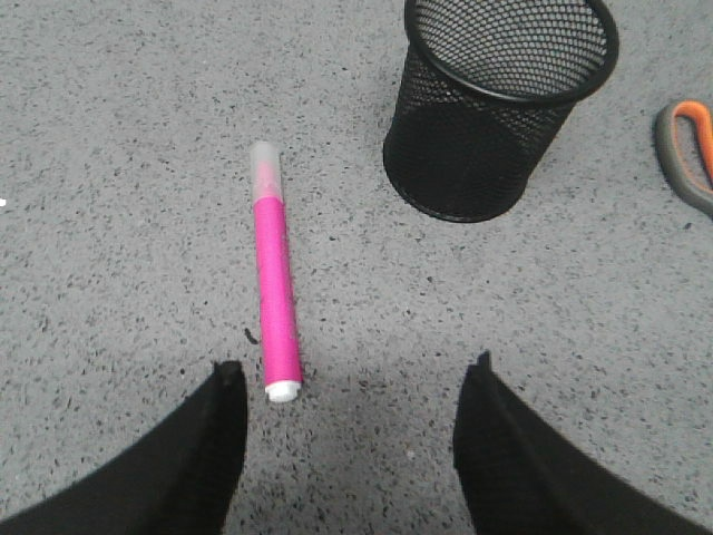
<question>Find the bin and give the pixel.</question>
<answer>497,99</answer>
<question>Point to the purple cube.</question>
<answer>I don't see any purple cube in this image.</answer>
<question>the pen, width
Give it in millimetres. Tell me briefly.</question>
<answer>Just about 14 millimetres.</answer>
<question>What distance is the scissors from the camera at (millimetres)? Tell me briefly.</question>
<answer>Around 324 millimetres.</answer>
